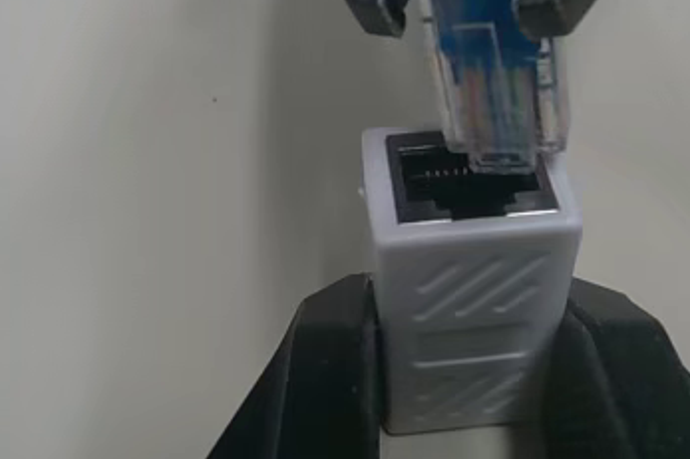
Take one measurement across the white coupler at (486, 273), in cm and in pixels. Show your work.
True size ≈ 2.0 cm
Endpoints: (374, 283), (573, 267)
Apparent size = √((573 − 374)² + (283 − 267)²) = 200 px
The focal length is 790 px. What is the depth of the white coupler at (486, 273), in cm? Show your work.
Depth = focal length × true size / apparent size = 790 × 2.0 / 200 = 7.9 cm
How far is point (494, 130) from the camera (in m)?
0.073
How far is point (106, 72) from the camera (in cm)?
14.7
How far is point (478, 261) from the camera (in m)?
0.076
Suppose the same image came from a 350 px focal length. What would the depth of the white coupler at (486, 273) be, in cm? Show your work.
Depth = focal length × true size / apparent size = 350 × 2.0 / 200 = 3.5 cm
